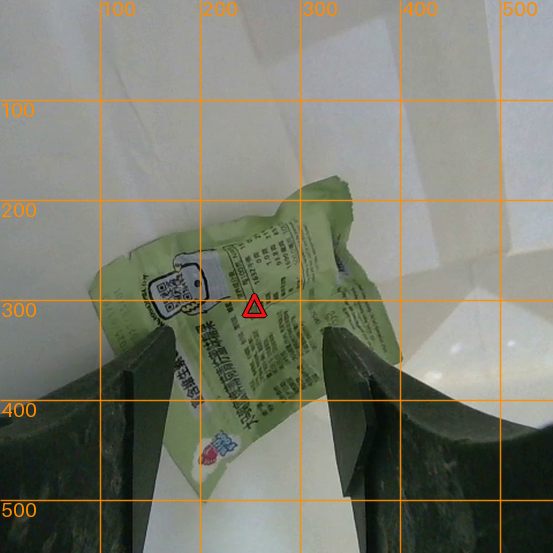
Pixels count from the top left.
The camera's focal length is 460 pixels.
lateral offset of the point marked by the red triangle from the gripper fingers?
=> 0.2 centimeters right
